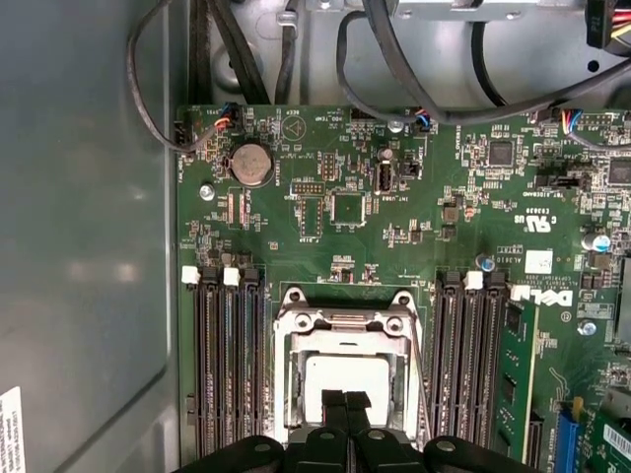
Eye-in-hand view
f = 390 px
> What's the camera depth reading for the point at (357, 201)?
About 7.7 in.
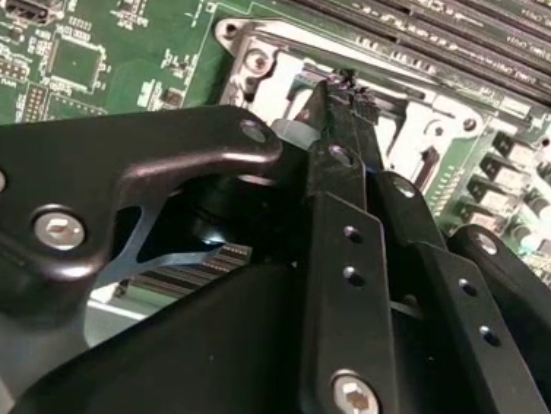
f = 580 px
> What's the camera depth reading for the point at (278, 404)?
About 2.7 in.
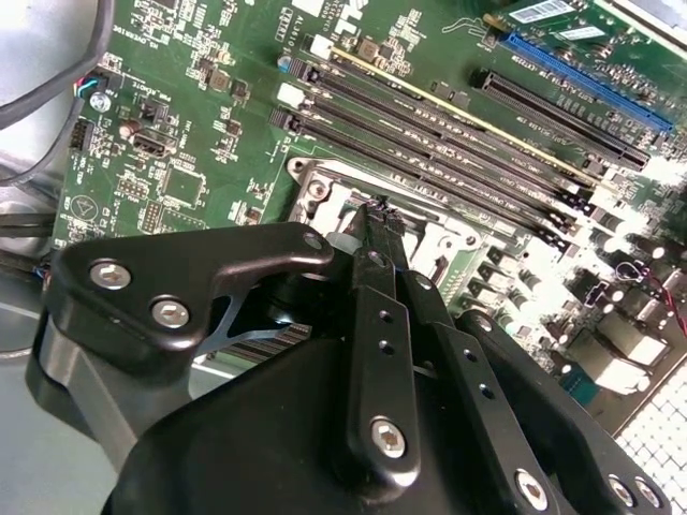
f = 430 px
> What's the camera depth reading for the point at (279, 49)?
About 6.9 in.
